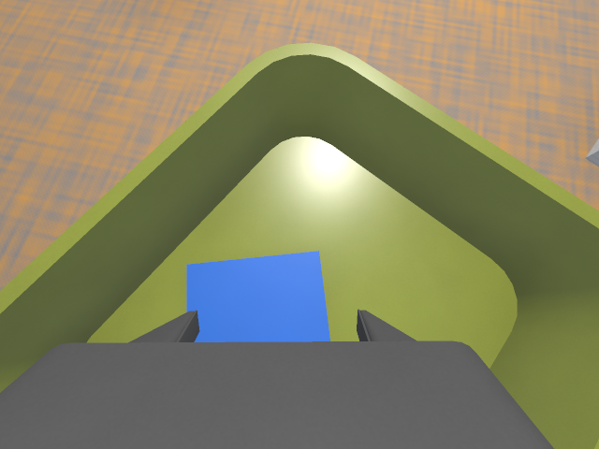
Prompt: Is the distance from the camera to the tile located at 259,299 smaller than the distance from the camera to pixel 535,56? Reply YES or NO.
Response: YES.

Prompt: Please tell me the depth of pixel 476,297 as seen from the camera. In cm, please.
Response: Close to 15.9 cm.

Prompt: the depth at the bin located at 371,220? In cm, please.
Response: Roughly 17.1 cm.

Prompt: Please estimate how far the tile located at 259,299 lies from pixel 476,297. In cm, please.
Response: Straight line: 11.5 cm.

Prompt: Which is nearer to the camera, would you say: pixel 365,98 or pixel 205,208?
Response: Looks like pixel 365,98.

